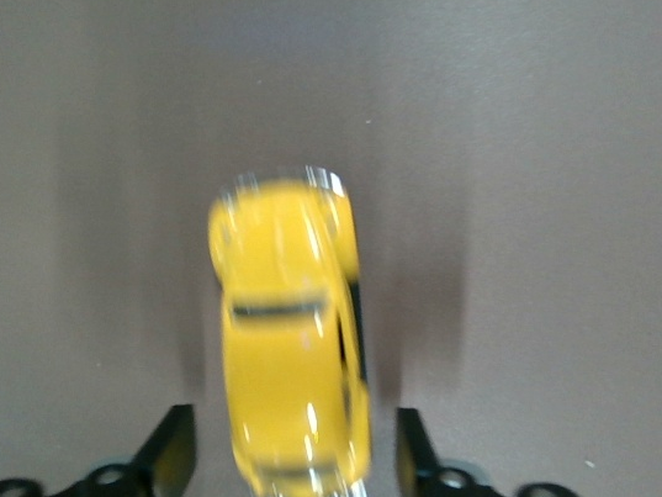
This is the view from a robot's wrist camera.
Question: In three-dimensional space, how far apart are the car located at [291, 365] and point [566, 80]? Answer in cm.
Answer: roughly 12.5 centimetres

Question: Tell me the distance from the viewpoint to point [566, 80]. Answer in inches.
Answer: roughly 6.1 inches

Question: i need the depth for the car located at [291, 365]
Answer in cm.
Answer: roughly 12.4 centimetres

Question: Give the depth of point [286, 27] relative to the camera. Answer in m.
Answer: roughly 0.159 metres

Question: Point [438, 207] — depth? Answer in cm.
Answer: roughly 15.9 centimetres

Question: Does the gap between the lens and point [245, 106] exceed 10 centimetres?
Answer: yep

